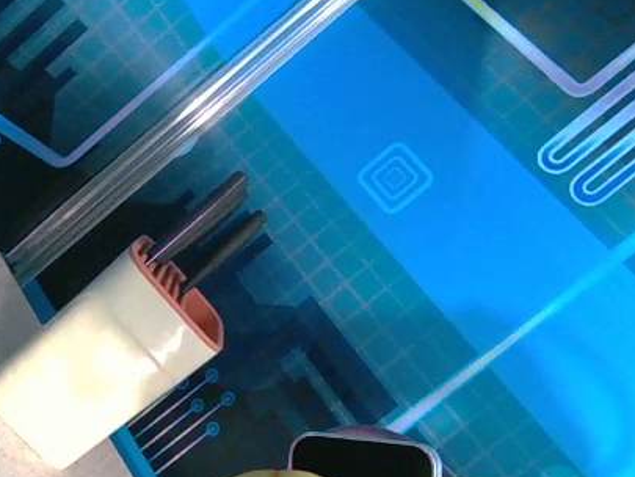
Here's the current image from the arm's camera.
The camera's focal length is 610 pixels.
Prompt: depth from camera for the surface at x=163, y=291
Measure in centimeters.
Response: Relative to the camera, the surface at x=163, y=291 sits at a depth of 54.4 centimeters.

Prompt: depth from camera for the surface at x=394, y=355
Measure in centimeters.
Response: Relative to the camera, the surface at x=394, y=355 sits at a depth of 74.0 centimeters.

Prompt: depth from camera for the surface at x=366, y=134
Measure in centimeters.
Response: Relative to the camera, the surface at x=366, y=134 sits at a depth of 82.2 centimeters.

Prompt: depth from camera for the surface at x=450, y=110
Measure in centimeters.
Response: Relative to the camera, the surface at x=450, y=110 sits at a depth of 80.9 centimeters.

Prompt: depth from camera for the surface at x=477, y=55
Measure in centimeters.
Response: Relative to the camera, the surface at x=477, y=55 sits at a depth of 82.1 centimeters.

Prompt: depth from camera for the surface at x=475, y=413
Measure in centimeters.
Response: Relative to the camera, the surface at x=475, y=413 sits at a depth of 70.6 centimeters.

